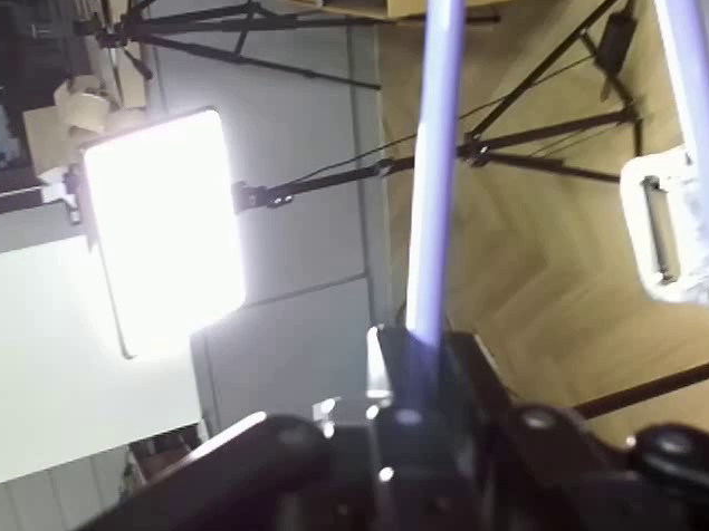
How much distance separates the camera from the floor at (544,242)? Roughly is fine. 2.2 meters
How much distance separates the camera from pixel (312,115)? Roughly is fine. 2.7 meters
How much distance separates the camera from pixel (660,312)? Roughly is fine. 1.9 meters
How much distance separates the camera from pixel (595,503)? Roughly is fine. 0.1 meters
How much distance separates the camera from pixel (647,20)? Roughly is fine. 1.7 meters
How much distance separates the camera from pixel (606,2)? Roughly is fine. 1.7 meters
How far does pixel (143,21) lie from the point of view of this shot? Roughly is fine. 2.0 meters
